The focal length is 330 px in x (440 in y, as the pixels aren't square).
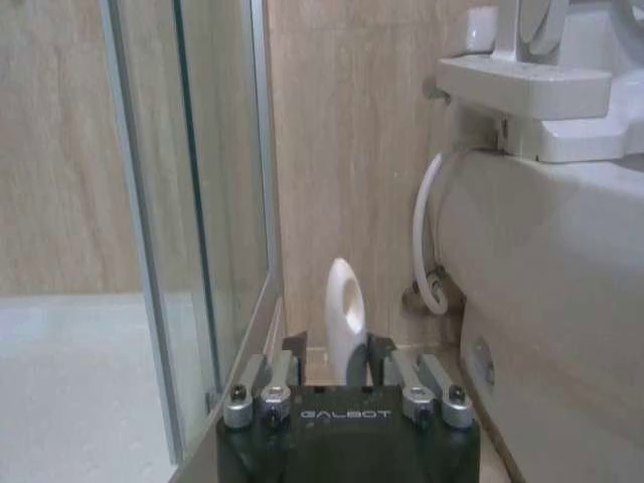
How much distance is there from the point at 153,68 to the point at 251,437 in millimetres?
305

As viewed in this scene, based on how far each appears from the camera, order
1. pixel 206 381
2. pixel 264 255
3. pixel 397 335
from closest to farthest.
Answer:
pixel 206 381 → pixel 264 255 → pixel 397 335

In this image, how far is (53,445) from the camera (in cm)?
54.6

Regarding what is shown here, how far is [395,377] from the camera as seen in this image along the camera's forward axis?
154mm

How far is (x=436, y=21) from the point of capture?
27.69 inches

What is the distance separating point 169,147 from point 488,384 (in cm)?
66.3

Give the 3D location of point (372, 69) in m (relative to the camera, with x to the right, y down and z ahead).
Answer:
(0.105, -0.288, 0.718)

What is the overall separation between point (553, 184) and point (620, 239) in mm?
77

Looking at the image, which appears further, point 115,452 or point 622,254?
point 115,452

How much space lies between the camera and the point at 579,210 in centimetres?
32.8

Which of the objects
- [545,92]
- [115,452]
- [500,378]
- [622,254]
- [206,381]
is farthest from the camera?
[500,378]

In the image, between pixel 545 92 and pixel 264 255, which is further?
pixel 264 255

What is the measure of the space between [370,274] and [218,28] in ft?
1.656

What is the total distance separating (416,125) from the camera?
738 millimetres

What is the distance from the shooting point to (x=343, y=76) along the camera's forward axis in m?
0.723

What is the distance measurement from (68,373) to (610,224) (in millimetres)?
899

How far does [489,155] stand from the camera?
469mm

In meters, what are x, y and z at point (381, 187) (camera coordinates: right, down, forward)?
(0.132, -0.099, 0.762)

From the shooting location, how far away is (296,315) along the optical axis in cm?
79.7

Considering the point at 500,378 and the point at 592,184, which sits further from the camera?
the point at 500,378

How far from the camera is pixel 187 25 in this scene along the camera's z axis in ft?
1.195

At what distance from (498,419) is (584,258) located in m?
0.395

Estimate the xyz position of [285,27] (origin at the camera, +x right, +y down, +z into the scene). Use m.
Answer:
(-0.088, -0.360, 0.723)
